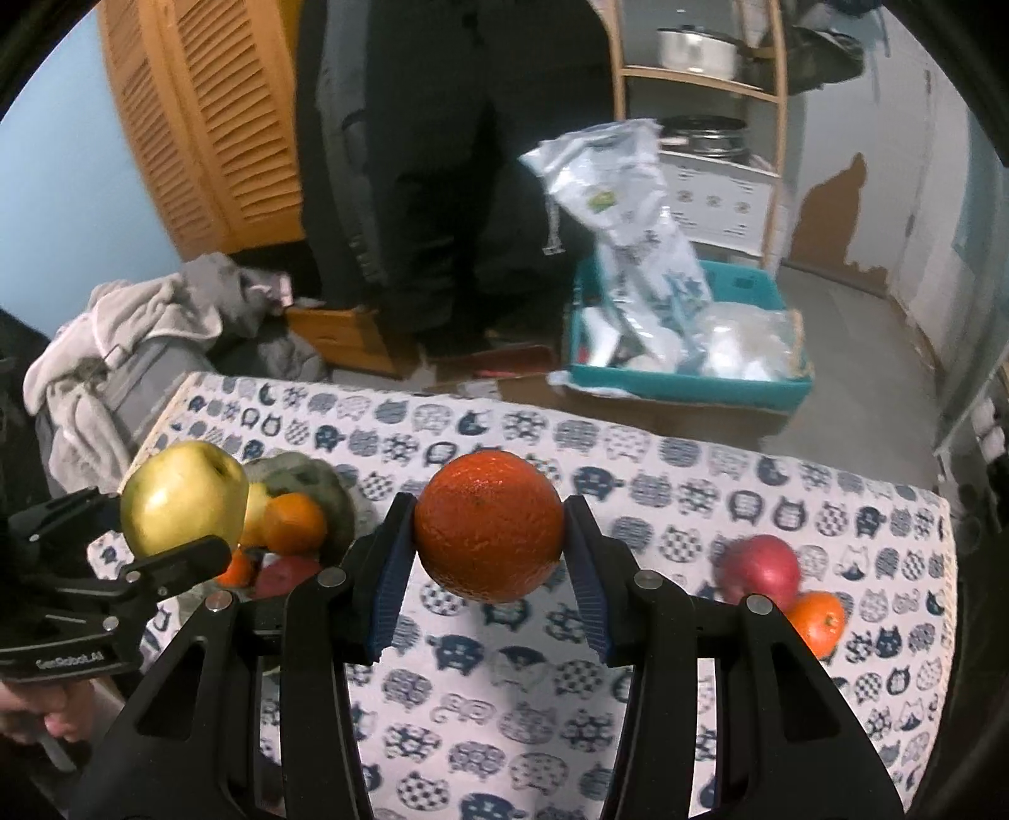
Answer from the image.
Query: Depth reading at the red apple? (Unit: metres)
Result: I'd say 0.223m.
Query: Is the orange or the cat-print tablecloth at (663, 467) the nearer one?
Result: Closer: the orange
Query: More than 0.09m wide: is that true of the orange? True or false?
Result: false
